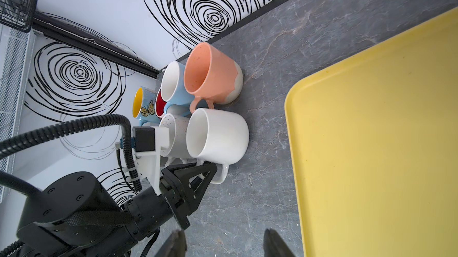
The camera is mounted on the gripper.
Q1. Left or right: which way must the jaws travel to line up with the yellow tray seen at (x=381, y=116)?
A1. right

Q2. Measure the gap from the fingertips to the mug seen at (x=218, y=129).
A2. 7.7 inches

Q3. wrist cam: the yellow tray seen at (x=381, y=116) above or below the jaws' center line, how far
A3. up 0.9 inches

Q4. Going 2 inches along the direction the fingers point: short of the yellow tray seen at (x=381, y=116) still?
A4. yes

